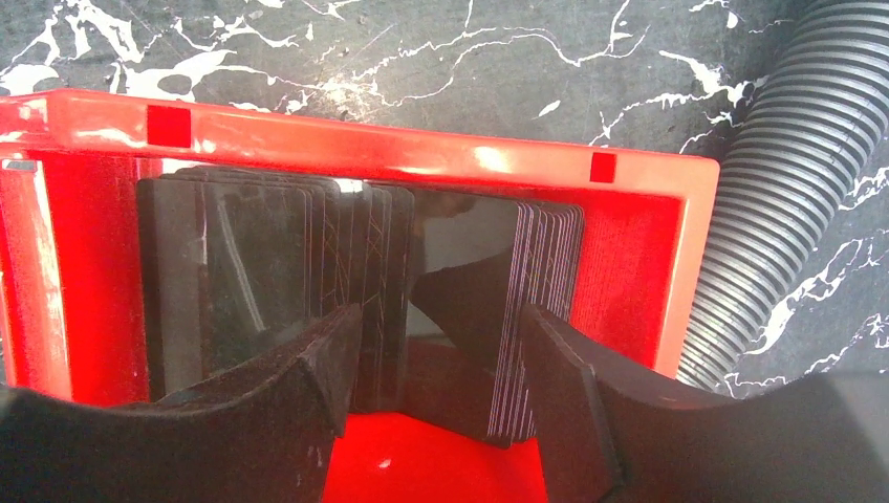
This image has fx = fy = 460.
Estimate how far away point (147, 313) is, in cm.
15.1
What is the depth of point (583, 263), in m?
0.159
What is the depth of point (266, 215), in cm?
15.0
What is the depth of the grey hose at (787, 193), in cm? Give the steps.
True size ≈ 4.7 cm
Edge pixels: (725, 159), (831, 217)
Apparent size = sqrt((831 - 725)^2 + (217 - 159)^2) = 121 px
Depth = focal length * true size / apparent size = 460 * 4.7 / 121 = 17.9 cm
